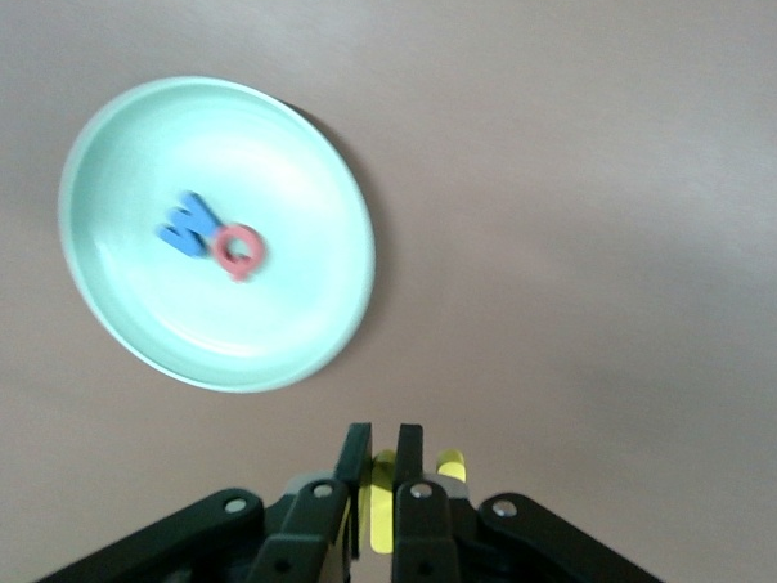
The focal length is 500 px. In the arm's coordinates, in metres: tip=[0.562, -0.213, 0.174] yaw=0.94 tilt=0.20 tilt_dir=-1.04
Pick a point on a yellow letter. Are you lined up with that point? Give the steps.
Yellow letter: pixel (381, 501)
Spot straight below the gripper: (421, 300)
Offset right in the image ~ 0.002 m
Offset up in the image ~ 0.001 m
Image right, in the arm's axes = (cos(yaw), sin(yaw)) = (cos(0.94), sin(0.94)) = (0.590, 0.808)
Image up, in the arm's axes = (-sin(yaw), cos(yaw)) = (-0.808, 0.590)
Move = offset right * image right + offset up * image up = 0.002 * (0.590, 0.808) + 0.001 * (-0.808, 0.590) = (0.000, 0.002) m
Target = tip + move = (0.562, -0.213) + (0.000, 0.002) = (0.562, -0.211) m
Length of the move = sqrt(0.000**2 + 0.002**2) = 0.002 m
Lined up (within 0.02 m)? 0.002 < 0.02, so yes
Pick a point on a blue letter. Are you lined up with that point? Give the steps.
Blue letter: pixel (184, 223)
Spot straight below the gripper: (421, 300)
Offset right in the image ~ -0.153 m
Offset up in the image ~ 0.055 m
Image right, in the arm's axes = (cos(yaw), sin(yaw)) = (cos(0.94), sin(0.94)) = (0.590, 0.808)
Image up, in the arm's axes = (-sin(yaw), cos(yaw)) = (-0.808, 0.590)
Move = offset right * image right + offset up * image up = -0.153 * (0.590, 0.808) + 0.055 * (-0.808, 0.590) = (-0.135, -0.091) m
Target = tip + move = (0.562, -0.213) + (-0.135, -0.091) = (0.427, -0.304) m
Length of the move = sqrt((-0.135)**2 + (-0.091)**2) = 0.163 m
Lined up (within 0.02 m)? 0.163 >= 0.02, so no
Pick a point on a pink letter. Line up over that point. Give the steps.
Pink letter: pixel (238, 250)
Spot straight below the gripper: (421, 300)
Offset right in the image ~ -0.121 m
Offset up in the image ~ 0.035 m
Image right, in the arm's axes = (cos(yaw), sin(yaw)) = (cos(0.94), sin(0.94)) = (0.590, 0.808)
Image up, in the arm's axes = (-sin(yaw), cos(yaw)) = (-0.808, 0.590)
Move = offset right * image right + offset up * image up = -0.121 * (0.590, 0.808) + 0.035 * (-0.808, 0.590) = (-0.100, -0.077) m
Target = tip + move = (0.562, -0.213) + (-0.100, -0.077) = (0.462, -0.290) m
Length of the move = sqrt((-0.100)**2 + (-0.077)**2) = 0.126 m
Lined up to begin with (within 0.02 m)? 0.126 >= 0.02, so no
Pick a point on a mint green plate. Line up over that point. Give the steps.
Mint green plate: pixel (238, 139)
Spot straight below the gripper: (421, 300)
Offset right in the image ~ -0.113 m
Offset up in the image ~ 0.107 m
Image right, in the arm's axes = (cos(yaw), sin(yaw)) = (cos(0.94), sin(0.94)) = (0.590, 0.808)
Image up, in the arm's axes = (-sin(yaw), cos(yaw)) = (-0.808, 0.590)
Move = offset right * image right + offset up * image up = -0.113 * (0.590, 0.808) + 0.107 * (-0.808, 0.590) = (-0.153, -0.028) m
Target = tip + move = (0.562, -0.213) + (-0.153, -0.028) = (0.409, -0.241) m
Length of the move = sqrt((-0.153)**2 + (-0.028)**2) = 0.156 m
Lined up to begin with (within 0.02 m)? 0.156 >= 0.02, so no
